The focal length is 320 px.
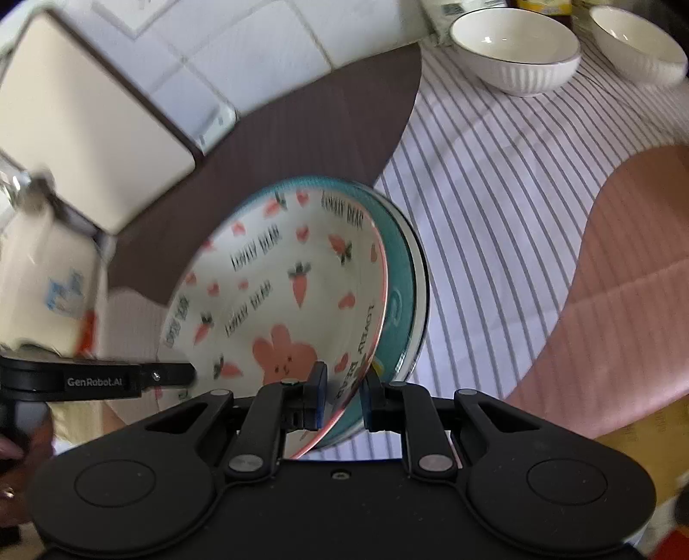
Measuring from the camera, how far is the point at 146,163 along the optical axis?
360 mm

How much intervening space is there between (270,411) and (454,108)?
11.10 inches

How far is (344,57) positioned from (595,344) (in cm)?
40.4

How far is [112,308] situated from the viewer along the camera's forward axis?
16.00 inches

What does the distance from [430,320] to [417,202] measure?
0.089 meters

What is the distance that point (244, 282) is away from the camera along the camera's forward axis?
8.67 inches

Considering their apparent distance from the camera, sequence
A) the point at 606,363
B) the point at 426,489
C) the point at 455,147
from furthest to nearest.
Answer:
the point at 455,147 → the point at 606,363 → the point at 426,489

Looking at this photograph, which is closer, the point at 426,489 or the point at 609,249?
the point at 426,489

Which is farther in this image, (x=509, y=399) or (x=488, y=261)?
(x=488, y=261)

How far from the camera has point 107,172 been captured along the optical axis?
1.162 feet

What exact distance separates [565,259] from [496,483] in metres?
0.178

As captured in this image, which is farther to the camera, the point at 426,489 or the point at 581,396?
the point at 581,396

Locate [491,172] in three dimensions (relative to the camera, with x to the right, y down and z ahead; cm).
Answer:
(11.4, -9.4, 20.6)

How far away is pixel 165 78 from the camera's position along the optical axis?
295mm

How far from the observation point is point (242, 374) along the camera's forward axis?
7.91 inches

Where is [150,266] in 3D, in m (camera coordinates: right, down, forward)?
(-0.254, -0.042, 0.374)

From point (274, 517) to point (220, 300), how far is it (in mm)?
198

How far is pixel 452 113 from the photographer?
236 mm

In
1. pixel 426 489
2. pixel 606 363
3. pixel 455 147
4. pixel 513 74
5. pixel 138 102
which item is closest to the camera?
pixel 426 489

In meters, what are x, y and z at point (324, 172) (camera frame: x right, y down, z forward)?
(-0.013, -0.114, 0.275)

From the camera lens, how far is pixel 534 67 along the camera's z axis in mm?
152

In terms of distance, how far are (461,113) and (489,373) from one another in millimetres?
217

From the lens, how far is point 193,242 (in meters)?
0.337
